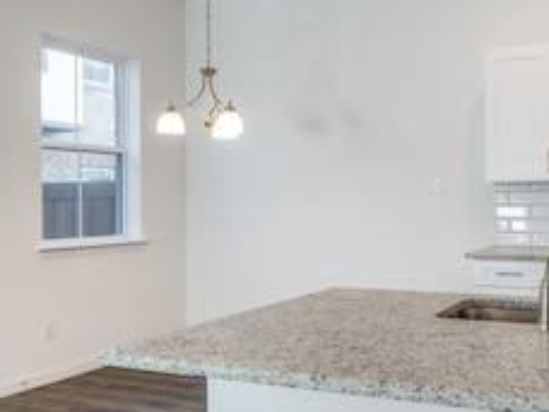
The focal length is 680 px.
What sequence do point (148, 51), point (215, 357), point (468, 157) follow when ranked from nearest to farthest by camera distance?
point (215, 357) < point (468, 157) < point (148, 51)

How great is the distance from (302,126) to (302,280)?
1.15 metres

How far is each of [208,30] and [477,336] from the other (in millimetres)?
4322

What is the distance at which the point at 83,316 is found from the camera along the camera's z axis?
4.93 metres

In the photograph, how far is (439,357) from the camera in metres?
1.45

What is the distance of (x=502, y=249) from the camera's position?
158 inches

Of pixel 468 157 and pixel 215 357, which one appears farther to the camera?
pixel 468 157

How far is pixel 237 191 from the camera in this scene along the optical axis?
5.46 m

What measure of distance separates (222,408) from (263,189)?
11.7ft

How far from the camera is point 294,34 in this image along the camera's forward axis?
514 centimetres

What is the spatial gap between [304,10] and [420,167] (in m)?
1.50

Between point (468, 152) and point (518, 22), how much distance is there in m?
0.91

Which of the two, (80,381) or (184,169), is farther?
(184,169)

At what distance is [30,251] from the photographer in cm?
458

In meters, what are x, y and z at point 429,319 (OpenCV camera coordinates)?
(0.44, 0.32, 1.88)

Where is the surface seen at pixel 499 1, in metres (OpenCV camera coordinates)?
(1.50, -1.36, 4.30)

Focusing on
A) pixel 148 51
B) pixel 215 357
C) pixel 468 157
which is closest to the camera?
pixel 215 357

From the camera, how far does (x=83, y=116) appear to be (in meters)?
5.07

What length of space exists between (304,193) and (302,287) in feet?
2.30

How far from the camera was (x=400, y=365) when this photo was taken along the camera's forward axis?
1.41 metres

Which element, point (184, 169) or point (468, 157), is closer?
point (468, 157)

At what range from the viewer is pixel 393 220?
4728mm

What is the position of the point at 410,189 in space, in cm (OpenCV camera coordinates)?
(96, -12, 465)
